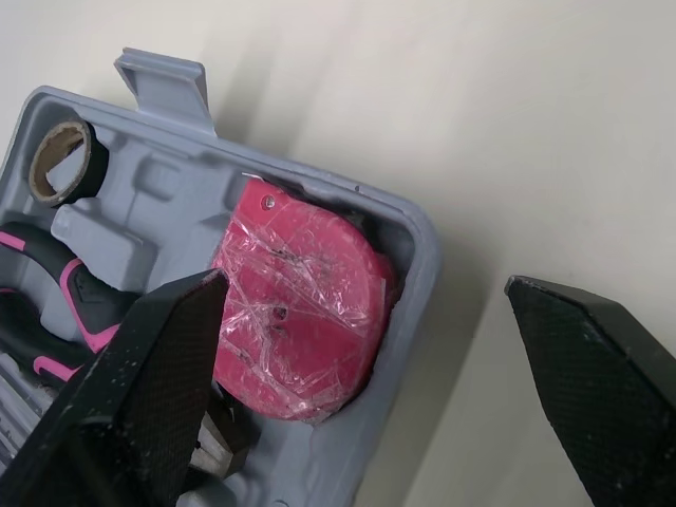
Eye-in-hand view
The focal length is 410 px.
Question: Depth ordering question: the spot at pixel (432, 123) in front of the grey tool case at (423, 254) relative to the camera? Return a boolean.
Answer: false

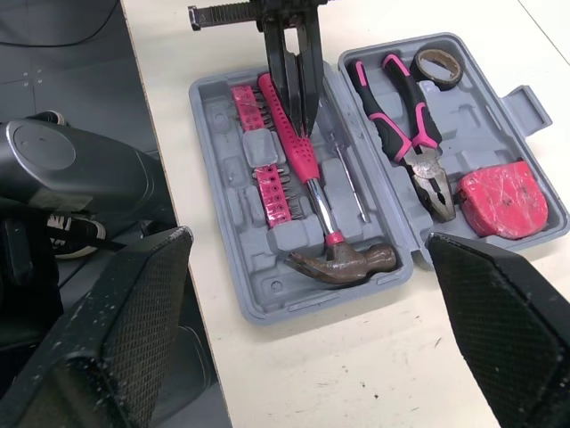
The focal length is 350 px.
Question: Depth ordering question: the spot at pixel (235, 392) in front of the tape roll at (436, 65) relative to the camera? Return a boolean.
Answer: true

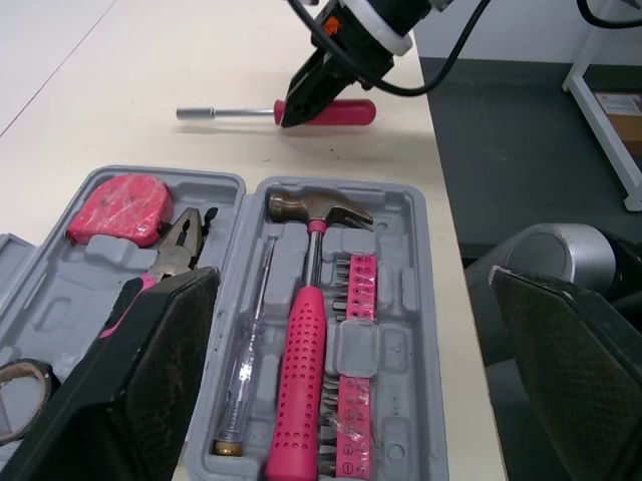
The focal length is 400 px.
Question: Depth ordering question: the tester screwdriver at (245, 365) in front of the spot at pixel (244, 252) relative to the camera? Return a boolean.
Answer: true

